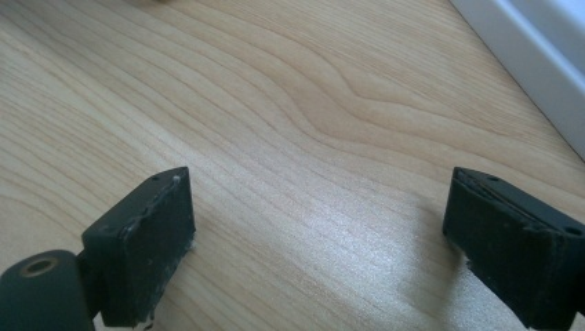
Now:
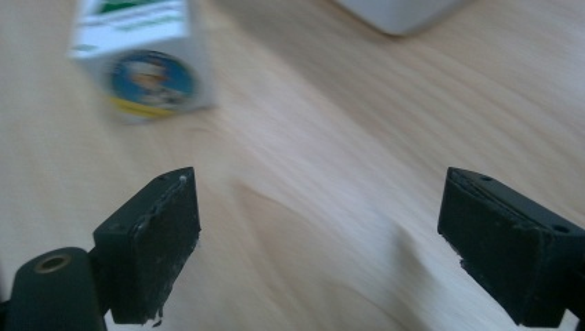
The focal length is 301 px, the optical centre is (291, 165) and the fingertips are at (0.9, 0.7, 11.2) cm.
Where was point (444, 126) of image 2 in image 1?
[204, 77]
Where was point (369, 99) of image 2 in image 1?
[125, 64]
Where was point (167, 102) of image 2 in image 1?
out of view
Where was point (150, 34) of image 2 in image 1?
out of view
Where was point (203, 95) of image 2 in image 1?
out of view
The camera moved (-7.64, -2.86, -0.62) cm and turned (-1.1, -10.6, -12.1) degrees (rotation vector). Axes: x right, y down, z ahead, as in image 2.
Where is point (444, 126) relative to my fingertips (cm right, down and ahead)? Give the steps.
In image 1: (204, 77)
Lens distortion: small
Without the rotation = (204, 77) rotated by (1.1, 10.6, 12.1) degrees = (281, 63)
Disparity in x = 281 − 444 = -163 px
Pixels from centre = 281 − 291 = -10 px
Depth = (focal length × move right − pixels from centre × move ahead) / disparity = (301 × (-7.64) − (-10) × (-0.62)) / (-163) = (-2299.64 − 6.2) / (-163) = -2305.84 / (-163) = 14.1 cm
Right of the camera = (x − centre x) × depth / focal length = (444 − 291) × 14.1 / 301 = 7.2 cm
Down from the camera = (y − centre y) × depth / focal length = (126 − 165) × 14.1 / 301 = -1.8 cm
From the fingertips = (right, down, depth) − fingertips = (7.2, -1.8, 14.1) − (0.9, 0.7, 11.2) = (6.3, -2.5, 2.9) cm
Would closing now pinch that exact spot? no
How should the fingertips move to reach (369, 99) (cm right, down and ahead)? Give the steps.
In image 1: (125, 64)
Lens distortion: small
Without the rotation = (125, 64) rotated by (1.1, 10.6, 12.1) degrees = (213, 40)
Disparity in x = 213 − 369 = -156 px
Pixels from centre = 213 − 291 = -78 px
Depth = (focal length × move right − pixels from centre × move ahead) / disparity = (301 × (-7.64) − (-78) × (-0.62)) / (-156) = (-2299.64 − 48.36) / (-156) = -2348 / (-156) = 15.1 cm
Right of the camera = (x − centre x) × depth / focal length = (369 − 291) × 15.1 / 301 = 3.9 cm
Down from the camera = (y − centre y) × depth / focal length = (99 − 165) × 15.1 / 301 = -3.3 cm
From the fingertips = (right, down, depth) − fingertips = (3.9, -3.3, 15.1) − (0.9, 0.7, 11.2) = (3.0, -4.0, 3.9) cm
Would closing now pinch that exact spot? no
